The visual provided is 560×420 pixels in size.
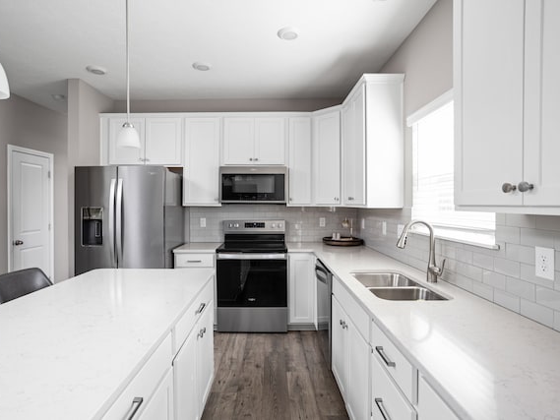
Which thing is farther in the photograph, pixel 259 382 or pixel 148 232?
pixel 148 232

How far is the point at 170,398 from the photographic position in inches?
49.0

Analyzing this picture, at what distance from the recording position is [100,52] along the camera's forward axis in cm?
267

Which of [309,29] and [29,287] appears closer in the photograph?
[29,287]

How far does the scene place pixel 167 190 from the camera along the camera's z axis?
3.15 metres

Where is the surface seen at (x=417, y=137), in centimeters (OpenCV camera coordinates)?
(100, -53, 234)

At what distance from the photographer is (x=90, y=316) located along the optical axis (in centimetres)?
121

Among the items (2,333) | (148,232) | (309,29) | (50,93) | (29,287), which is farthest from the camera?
(50,93)

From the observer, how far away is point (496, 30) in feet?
3.35

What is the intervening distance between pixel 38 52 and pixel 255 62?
1865 mm

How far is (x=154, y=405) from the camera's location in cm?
105

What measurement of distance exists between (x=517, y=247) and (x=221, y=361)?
2264 millimetres

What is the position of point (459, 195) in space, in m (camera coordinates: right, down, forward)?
(0.69, -0.06, 1.25)

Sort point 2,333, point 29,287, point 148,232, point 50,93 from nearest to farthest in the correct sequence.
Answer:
1. point 2,333
2. point 29,287
3. point 148,232
4. point 50,93

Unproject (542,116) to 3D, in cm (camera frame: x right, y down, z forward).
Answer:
(68, -24, 85)

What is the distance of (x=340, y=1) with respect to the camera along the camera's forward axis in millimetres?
2031

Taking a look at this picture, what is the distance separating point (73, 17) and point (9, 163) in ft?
7.71

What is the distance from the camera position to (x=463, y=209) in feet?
4.06

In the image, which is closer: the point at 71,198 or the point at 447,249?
the point at 447,249

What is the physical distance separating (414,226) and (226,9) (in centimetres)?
197

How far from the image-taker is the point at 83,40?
248cm

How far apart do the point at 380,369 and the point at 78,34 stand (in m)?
3.01

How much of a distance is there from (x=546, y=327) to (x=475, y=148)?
0.72 m
